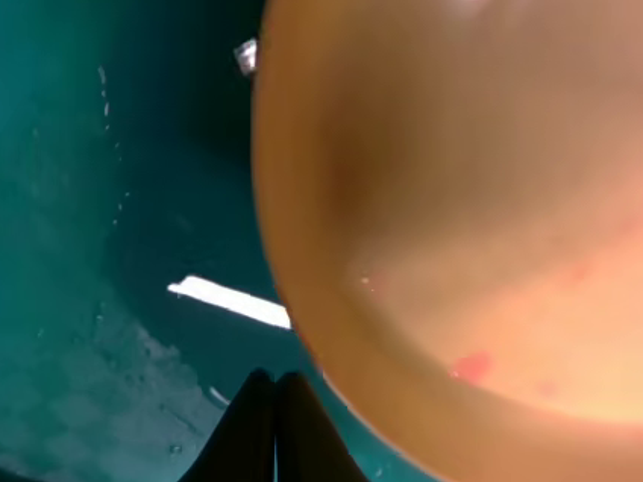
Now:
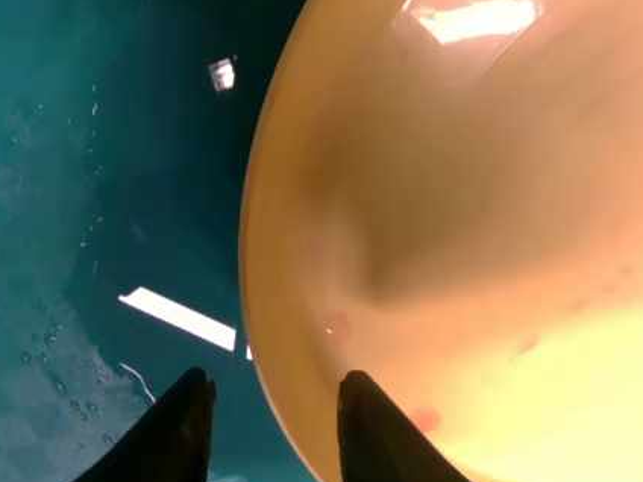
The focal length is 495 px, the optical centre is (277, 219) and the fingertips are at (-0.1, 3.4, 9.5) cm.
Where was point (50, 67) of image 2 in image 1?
[56, 57]
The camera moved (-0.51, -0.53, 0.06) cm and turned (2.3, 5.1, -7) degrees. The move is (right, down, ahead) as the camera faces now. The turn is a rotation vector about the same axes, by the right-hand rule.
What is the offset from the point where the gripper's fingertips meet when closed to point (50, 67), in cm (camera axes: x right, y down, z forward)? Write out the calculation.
In image 1: (56, 57)
Lens distortion: small
Corrected for the turn = (56, 57) rotated by (-2.3, -5.1, 7) degrees = (26, 43)
Shift in x = 26 - 50 = -24 px
Pixels from centre = 26 - 277 = -251 px
Depth = (focal length * move right - pixels from centre * move ahead) / shift = (495 * (-0.51) - (-251) * 0.06) / (-24) = (-252.45 - (-15.06)) / (-24) = -237.39 / (-24) = 9.9 cm
Right of the camera = (x - centre x) * depth / focal length = (50 - 277) * 9.9 / 495 = -4.5 cm
Down from the camera = (y - centre y) * depth / focal length = (67 - 219) * 9.9 / 495 = -3.0 cm
From the fingertips = (right, down, depth) - fingertips = (-4.5, -3.0, 9.9) - (-0.1, 3.4, 9.5) = (-4.4, -6.4, 0.4) cm
Between the fingers? no
